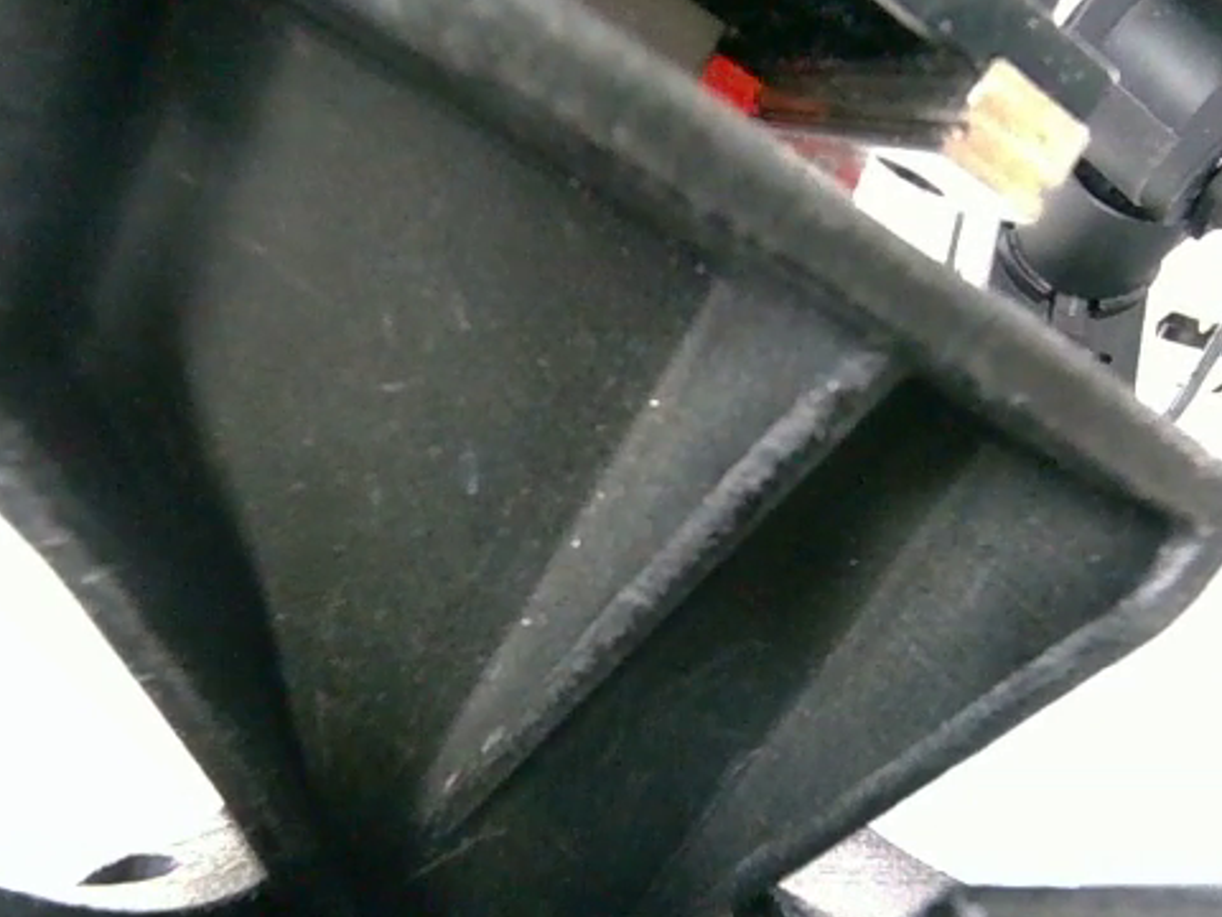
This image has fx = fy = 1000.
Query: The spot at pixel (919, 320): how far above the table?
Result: approx. 33.4 centimetres
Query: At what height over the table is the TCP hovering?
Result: approx. 22.5 centimetres
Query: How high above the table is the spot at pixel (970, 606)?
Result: approx. 31.7 centimetres
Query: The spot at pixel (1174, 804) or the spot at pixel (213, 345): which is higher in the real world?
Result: the spot at pixel (213, 345)
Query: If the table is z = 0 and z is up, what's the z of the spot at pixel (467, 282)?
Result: approx. 32.7 centimetres
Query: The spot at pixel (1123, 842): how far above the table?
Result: approx. 0.0 centimetres
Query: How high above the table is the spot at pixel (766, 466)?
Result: approx. 32.4 centimetres
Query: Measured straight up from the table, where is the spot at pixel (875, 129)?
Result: approx. 30.9 centimetres
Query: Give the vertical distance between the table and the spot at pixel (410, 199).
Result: approx. 33.0 centimetres
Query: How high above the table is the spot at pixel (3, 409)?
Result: approx. 33.3 centimetres
